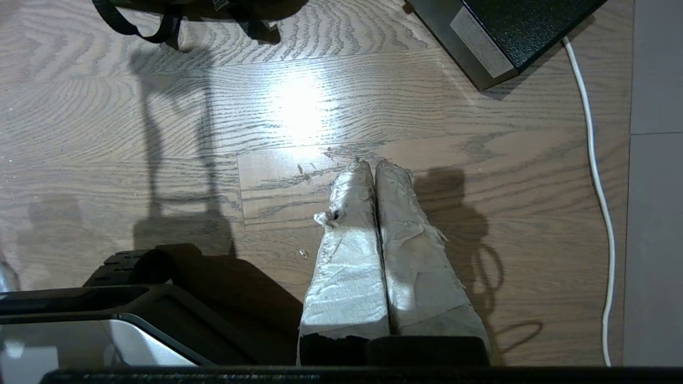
The camera depth at the point at (39, 181) is 56 cm.
The 3D distance between the point at (333, 156) and the point at (65, 209) comes to 46 cm.
The distance from the camera to the point at (584, 342) is 58 cm.
The distance between the lens and the point at (644, 148) is 50 cm.
The camera sees the point at (276, 30) at a depth of 52 cm.
The point at (276, 30) lies at a distance from the point at (584, 342) of about 72 cm.
The point at (333, 156) lies at roughly 54 cm from the camera.
The point at (39, 181) lies at a distance from the point at (644, 148) of about 95 cm.
